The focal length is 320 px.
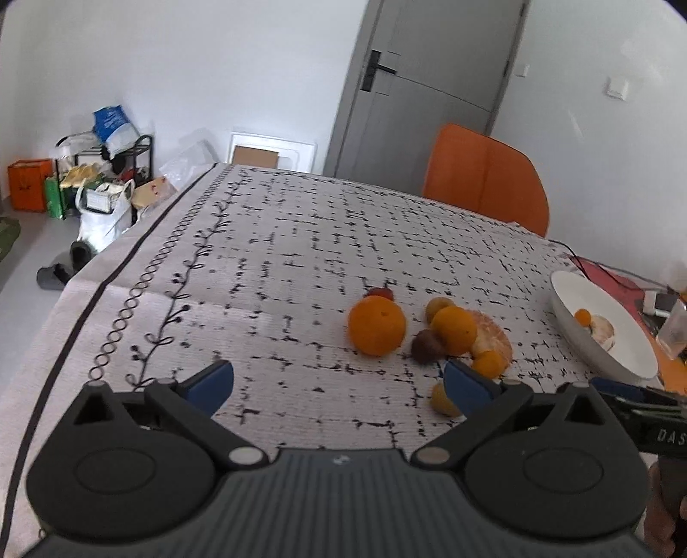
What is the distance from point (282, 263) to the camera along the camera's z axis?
0.919 feet

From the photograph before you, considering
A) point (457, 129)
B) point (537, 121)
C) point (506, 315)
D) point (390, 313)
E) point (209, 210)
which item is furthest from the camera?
point (537, 121)

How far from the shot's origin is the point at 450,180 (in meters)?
0.744

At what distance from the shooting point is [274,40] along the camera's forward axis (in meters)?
1.225

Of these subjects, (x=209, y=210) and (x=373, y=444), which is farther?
(x=209, y=210)

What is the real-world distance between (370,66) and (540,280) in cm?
145.9

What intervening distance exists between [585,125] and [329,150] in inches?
50.46

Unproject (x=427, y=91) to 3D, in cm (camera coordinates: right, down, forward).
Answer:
(46.3, -104.7, 143.6)

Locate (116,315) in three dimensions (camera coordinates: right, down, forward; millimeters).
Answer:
(-160, 20, 186)

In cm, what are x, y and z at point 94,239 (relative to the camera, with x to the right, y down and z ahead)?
(-123.6, -23.9, 123.6)

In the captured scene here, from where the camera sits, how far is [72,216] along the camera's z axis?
142.3 centimetres

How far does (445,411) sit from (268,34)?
173.8cm

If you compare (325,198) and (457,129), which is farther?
(457,129)

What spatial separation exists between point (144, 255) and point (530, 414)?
293 mm

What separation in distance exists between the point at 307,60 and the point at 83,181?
129.6cm

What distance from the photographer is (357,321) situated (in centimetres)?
21.5

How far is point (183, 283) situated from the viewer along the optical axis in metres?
0.231

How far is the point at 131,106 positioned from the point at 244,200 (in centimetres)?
167.3

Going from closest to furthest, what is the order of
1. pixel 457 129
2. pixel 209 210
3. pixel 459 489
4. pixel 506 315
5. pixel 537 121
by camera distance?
pixel 459 489 → pixel 506 315 → pixel 209 210 → pixel 457 129 → pixel 537 121

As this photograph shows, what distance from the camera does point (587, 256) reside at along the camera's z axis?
921 mm

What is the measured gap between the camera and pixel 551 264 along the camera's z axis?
490mm

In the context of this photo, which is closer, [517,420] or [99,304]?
[517,420]

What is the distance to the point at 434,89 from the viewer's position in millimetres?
1431
